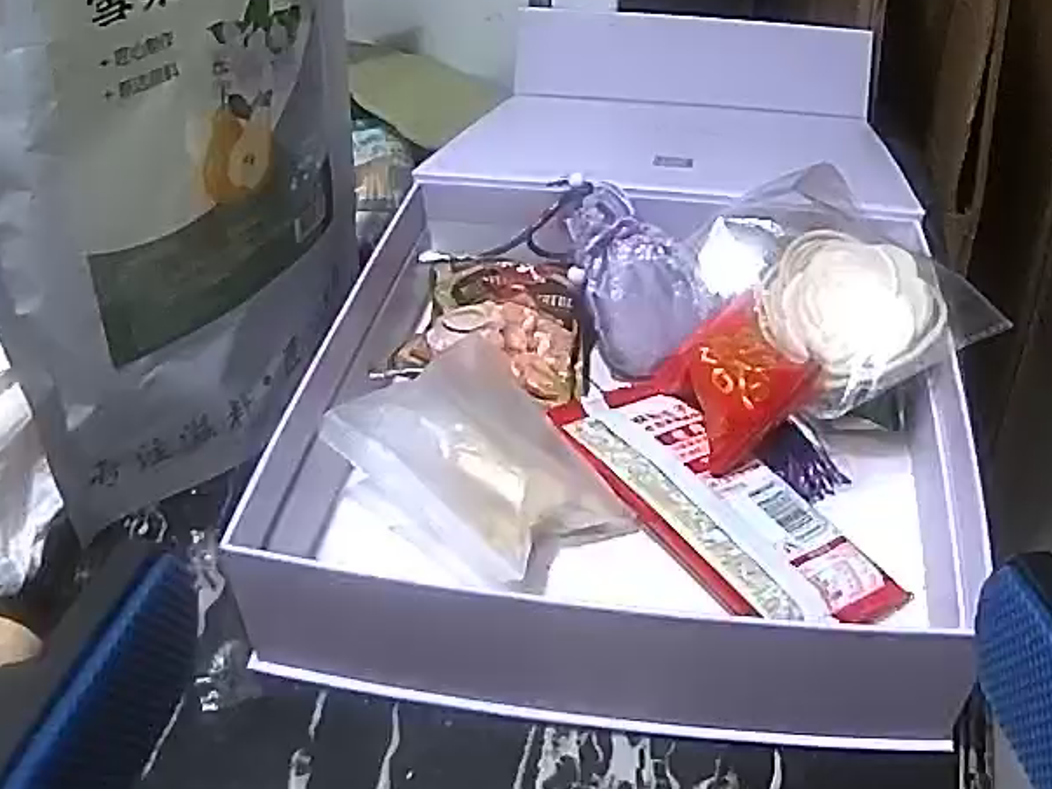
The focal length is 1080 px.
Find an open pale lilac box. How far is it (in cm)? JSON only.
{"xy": [583, 676], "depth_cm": 29.0}
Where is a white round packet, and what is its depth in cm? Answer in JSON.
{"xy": [853, 301], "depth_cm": 38.4}
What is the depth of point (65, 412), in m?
0.329
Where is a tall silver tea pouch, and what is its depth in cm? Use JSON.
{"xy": [147, 74], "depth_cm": 31.8}
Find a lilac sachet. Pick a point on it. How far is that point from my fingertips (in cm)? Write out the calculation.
Where the fingertips would meet: at (574, 537), depth ≈ 13.1 cm
Lilac sachet: at (648, 292), depth ≈ 42.3 cm
Ahead = object depth − fingertip depth = 42.3 − 13.1 = 29.2 cm
Right of the fingertips ≈ 2.9 cm
Down from the fingertips ≈ -2.1 cm
Straight-line distance = √(ahead² + right² + down²) = √(29.2² + 2.9² + (-2.1)²) = 29.4 cm
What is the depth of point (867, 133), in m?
0.584
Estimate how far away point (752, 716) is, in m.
0.292
